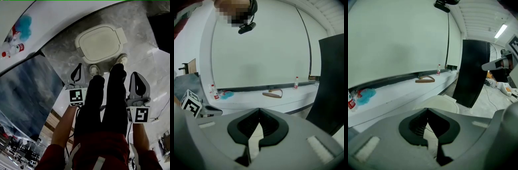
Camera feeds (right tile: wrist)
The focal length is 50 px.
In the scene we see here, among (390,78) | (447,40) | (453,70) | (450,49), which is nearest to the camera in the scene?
(390,78)

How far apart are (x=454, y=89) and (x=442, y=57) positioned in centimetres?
97.6

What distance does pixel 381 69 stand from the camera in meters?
0.28

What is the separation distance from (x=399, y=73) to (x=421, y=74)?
33.9 cm

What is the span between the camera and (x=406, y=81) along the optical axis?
57.7cm

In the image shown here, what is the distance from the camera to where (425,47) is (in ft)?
1.93

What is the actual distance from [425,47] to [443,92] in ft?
3.31

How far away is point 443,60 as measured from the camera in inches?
43.17

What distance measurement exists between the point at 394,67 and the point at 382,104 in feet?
1.09

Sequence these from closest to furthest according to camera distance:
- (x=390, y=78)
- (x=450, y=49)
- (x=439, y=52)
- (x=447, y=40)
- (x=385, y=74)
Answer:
(x=385, y=74) < (x=390, y=78) < (x=439, y=52) < (x=447, y=40) < (x=450, y=49)

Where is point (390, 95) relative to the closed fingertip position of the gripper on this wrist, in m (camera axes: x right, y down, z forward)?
(-0.324, 0.033, 0.192)

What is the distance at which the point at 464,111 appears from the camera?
744 mm

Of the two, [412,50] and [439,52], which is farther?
[439,52]

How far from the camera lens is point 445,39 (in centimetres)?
92.1

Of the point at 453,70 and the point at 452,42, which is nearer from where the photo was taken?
the point at 452,42

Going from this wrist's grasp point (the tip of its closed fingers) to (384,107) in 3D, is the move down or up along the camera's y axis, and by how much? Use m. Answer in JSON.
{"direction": "down", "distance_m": 0.105}

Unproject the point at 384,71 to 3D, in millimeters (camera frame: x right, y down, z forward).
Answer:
(-409, -114, 302)

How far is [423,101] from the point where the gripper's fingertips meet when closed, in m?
0.22

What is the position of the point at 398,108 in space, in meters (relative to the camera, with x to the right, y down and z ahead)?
(-0.278, 0.191, 0.325)

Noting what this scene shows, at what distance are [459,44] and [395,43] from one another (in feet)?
9.34

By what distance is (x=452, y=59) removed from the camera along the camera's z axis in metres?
1.56

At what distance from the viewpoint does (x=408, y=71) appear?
1.668ft

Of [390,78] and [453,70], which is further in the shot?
[453,70]

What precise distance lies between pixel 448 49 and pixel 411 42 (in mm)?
1090

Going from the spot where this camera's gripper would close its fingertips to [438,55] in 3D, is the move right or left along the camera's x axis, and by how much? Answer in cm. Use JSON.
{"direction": "right", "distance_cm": 13.1}

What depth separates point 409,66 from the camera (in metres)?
0.50

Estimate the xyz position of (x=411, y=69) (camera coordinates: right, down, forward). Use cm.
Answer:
(-24.7, -18.4, 52.6)
